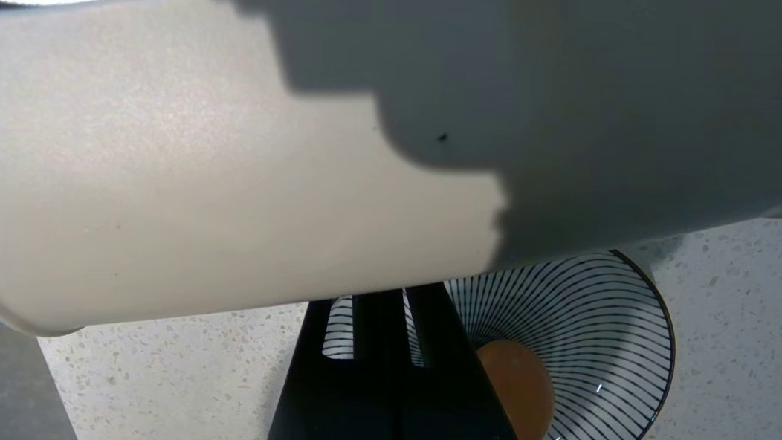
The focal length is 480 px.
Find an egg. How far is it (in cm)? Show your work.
Location: (517, 390)
Opposite edges: (501, 340), (546, 432)
Span in pixels = √((546 - 501)² + (432 - 340)²) = 102 px
Real span ≈ 5.0 cm
Distance = focal length × real span / span in pixels = 480 × 5.0 / 102 = 23.5 cm
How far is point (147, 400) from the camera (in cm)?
27.4
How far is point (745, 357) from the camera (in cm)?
26.1
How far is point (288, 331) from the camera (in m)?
0.255
